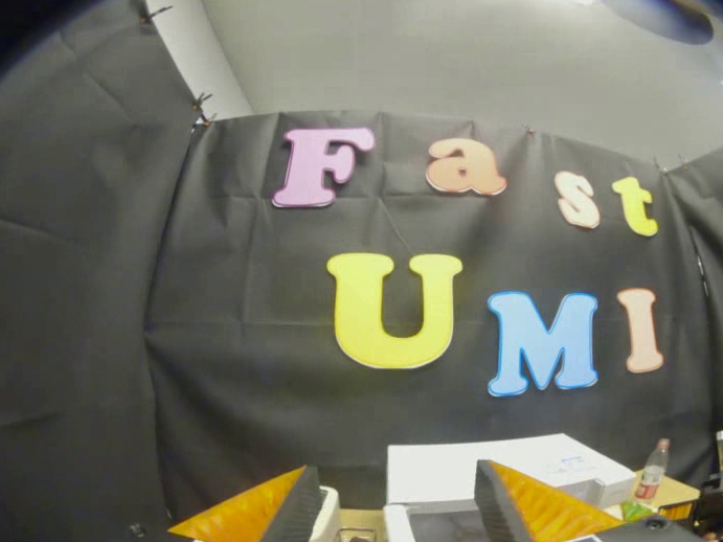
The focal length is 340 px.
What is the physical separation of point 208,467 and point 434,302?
0.782 metres

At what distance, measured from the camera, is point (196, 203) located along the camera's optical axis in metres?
0.892

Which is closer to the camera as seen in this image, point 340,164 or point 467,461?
point 467,461

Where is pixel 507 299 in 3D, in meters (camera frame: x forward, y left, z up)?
(0.839, -0.394, -0.080)

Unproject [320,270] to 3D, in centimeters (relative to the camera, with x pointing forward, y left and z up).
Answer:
(86.0, 10.5, 0.3)

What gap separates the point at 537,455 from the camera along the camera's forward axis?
0.482 meters

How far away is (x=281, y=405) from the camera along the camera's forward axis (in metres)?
0.729

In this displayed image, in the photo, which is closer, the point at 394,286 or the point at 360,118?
the point at 394,286

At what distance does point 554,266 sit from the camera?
34.23 inches

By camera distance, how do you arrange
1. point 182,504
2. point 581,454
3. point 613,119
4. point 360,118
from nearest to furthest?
point 581,454 → point 182,504 → point 360,118 → point 613,119

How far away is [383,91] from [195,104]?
1.557 m

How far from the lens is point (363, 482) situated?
671 mm

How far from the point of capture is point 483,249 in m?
0.891

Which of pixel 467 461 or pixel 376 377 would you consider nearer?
pixel 467 461

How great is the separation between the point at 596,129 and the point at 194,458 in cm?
306.6

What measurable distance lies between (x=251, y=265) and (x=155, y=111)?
67.3 centimetres

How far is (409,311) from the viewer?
83.3cm

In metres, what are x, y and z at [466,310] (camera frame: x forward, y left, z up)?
(0.834, -0.272, -0.112)

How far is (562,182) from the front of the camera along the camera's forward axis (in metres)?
0.961

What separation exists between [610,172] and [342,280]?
112.3 cm

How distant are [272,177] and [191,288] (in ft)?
1.415

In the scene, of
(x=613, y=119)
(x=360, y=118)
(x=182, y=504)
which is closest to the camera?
(x=182, y=504)

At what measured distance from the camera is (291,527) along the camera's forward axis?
83 millimetres
